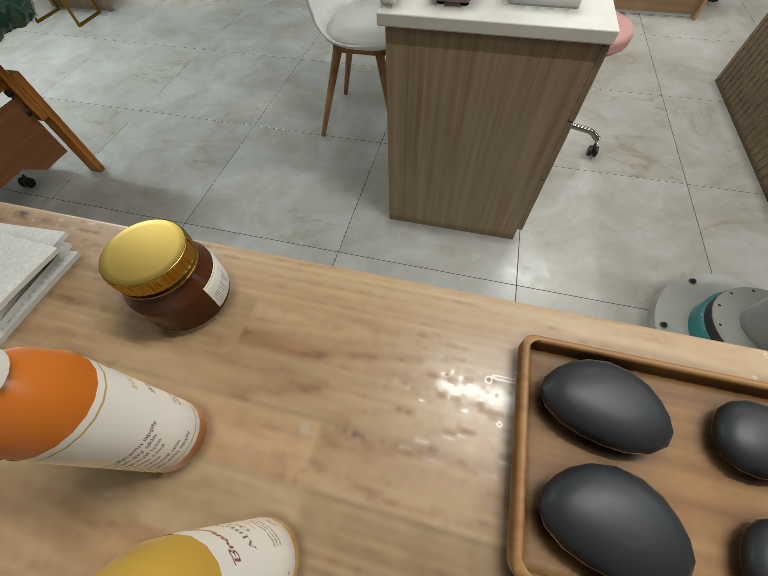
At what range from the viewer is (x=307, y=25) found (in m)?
2.484

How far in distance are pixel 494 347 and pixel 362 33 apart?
5.211 ft

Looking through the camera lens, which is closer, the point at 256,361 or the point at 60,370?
the point at 60,370

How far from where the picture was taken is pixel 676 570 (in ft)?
0.585

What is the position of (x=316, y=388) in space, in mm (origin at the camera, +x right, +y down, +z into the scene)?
(-51, 76, 259)

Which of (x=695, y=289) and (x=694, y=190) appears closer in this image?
(x=695, y=289)

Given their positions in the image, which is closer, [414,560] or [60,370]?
[60,370]

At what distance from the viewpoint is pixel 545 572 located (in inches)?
7.62

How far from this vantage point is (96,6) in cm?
265.5

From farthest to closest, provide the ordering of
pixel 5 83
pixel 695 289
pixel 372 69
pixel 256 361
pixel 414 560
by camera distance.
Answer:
1. pixel 372 69
2. pixel 5 83
3. pixel 695 289
4. pixel 256 361
5. pixel 414 560

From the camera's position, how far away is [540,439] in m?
0.231

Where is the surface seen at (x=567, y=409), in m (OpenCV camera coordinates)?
(0.119, 0.079, 0.222)

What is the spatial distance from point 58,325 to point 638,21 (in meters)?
3.468

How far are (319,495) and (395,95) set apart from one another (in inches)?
42.64

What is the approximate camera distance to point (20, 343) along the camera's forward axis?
28.5cm

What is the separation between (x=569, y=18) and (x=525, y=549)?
105.7cm

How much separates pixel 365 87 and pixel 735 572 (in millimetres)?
2322

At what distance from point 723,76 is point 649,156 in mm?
852

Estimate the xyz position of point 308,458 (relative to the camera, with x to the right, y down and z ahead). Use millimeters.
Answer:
(-52, 117, 234)

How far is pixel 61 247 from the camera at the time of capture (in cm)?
32.3

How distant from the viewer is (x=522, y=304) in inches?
11.41

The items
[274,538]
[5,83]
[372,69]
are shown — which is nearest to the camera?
[274,538]

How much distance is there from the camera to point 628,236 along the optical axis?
1420 mm
